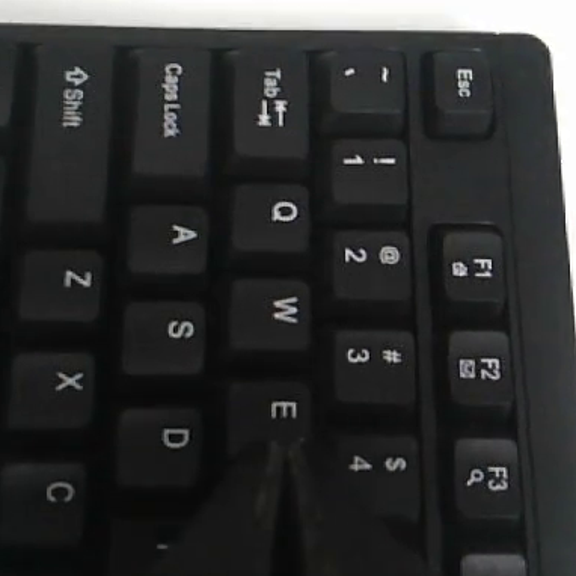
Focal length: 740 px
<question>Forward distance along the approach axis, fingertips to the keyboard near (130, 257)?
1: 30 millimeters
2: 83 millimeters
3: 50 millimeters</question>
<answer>1</answer>
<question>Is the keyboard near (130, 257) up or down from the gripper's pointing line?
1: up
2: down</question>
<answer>1</answer>
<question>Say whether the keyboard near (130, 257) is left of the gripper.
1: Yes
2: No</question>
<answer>1</answer>
